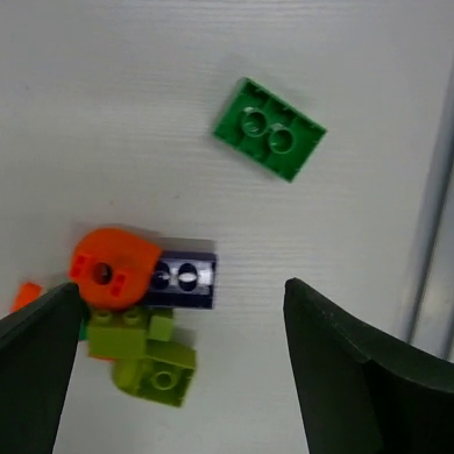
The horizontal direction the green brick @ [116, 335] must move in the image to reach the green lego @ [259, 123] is right.
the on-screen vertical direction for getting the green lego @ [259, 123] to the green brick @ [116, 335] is down
